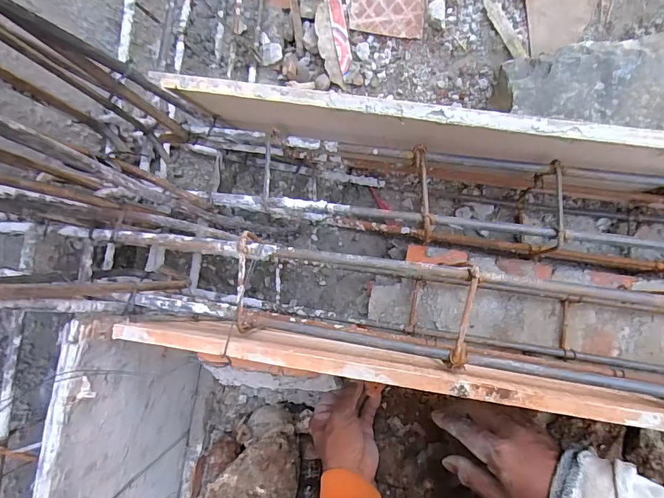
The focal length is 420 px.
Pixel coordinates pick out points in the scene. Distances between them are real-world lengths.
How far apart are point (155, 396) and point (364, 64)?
1.779ft

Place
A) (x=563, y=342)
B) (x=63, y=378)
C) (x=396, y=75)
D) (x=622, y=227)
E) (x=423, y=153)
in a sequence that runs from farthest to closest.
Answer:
(x=396, y=75)
(x=622, y=227)
(x=563, y=342)
(x=423, y=153)
(x=63, y=378)

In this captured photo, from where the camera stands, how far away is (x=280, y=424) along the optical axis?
0.552 m

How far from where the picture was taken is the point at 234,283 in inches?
24.99

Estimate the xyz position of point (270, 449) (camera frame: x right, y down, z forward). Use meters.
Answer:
(-0.075, 0.248, 0.508)

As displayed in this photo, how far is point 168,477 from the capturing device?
1.739ft

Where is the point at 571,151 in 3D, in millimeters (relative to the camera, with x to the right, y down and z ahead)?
(236, -95, 403)

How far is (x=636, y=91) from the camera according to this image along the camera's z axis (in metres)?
0.472

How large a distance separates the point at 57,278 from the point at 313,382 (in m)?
0.286

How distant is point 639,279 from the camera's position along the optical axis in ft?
1.618

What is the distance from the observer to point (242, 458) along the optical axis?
513 mm

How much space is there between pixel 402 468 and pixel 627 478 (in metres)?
0.254

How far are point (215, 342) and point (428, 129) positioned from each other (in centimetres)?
30.7

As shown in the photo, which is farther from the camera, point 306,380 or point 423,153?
point 306,380

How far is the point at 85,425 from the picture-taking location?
14.30 inches

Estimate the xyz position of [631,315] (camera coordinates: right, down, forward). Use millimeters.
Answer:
(368, 82, 488)

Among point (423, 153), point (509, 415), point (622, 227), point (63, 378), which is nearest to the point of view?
point (63, 378)

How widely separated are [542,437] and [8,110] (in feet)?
1.976

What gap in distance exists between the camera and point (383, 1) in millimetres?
642

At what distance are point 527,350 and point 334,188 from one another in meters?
0.361

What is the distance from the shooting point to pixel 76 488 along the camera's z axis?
36.3cm

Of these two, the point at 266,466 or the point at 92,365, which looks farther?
the point at 266,466

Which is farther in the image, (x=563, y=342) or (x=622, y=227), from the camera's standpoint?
(x=622, y=227)
